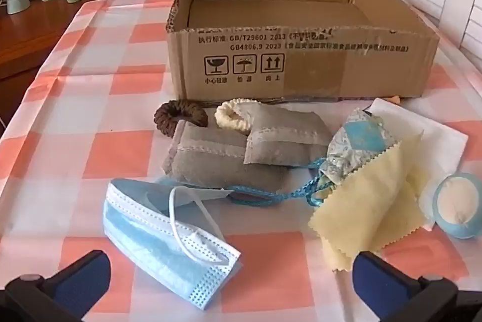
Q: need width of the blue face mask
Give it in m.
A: 0.061 metres
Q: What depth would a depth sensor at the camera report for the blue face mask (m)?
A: 0.205 metres
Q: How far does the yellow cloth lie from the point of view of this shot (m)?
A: 0.222 metres
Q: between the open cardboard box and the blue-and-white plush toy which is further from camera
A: the open cardboard box
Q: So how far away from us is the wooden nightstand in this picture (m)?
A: 0.628 metres
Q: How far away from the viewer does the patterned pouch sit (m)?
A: 0.254 metres
